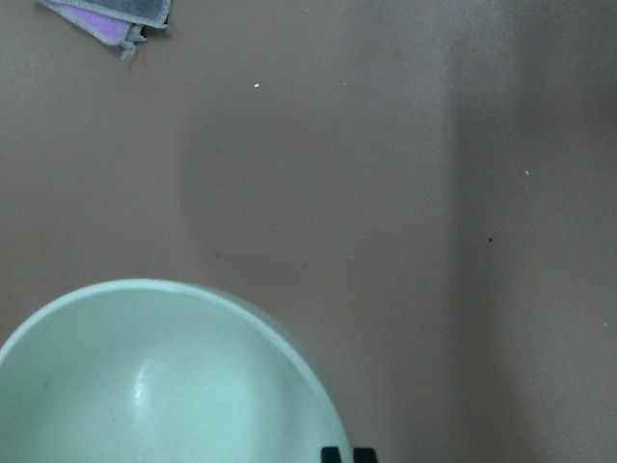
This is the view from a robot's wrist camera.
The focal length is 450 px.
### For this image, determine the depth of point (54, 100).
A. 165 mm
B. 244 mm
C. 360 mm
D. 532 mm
C. 360 mm

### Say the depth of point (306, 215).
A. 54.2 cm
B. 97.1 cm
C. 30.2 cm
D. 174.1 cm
C. 30.2 cm

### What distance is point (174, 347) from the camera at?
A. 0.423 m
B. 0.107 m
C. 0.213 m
C. 0.213 m

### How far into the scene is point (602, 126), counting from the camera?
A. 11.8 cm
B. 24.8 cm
B. 24.8 cm

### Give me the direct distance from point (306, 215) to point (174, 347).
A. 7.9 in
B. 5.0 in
B. 5.0 in

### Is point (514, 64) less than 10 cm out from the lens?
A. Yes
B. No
B. No

